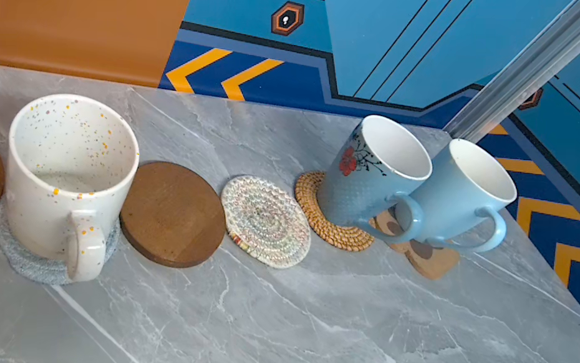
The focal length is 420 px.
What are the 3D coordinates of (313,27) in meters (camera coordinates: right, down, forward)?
(0.024, -0.191, 0.573)

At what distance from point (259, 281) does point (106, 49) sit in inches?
12.04

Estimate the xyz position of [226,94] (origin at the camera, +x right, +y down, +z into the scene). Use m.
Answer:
(-0.096, -0.118, 0.597)

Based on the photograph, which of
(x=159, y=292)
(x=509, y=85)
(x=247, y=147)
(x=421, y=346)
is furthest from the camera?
(x=509, y=85)

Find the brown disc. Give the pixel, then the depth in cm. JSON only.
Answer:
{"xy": [172, 215], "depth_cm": 38.6}

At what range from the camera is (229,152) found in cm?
50.3

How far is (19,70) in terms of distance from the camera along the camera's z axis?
15.69 inches

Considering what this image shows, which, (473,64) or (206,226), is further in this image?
(473,64)

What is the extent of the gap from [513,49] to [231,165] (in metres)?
0.54

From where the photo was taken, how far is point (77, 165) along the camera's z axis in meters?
0.33

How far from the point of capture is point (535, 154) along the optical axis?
813 mm

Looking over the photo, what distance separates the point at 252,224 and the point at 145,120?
16.7 cm

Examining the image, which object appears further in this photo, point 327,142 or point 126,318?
point 327,142

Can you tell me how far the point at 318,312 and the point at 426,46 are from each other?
0.44 metres

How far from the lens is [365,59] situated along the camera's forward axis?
0.66 metres

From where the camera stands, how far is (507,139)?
0.85 meters

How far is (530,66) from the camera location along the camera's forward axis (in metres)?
0.80

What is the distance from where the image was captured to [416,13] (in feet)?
2.07
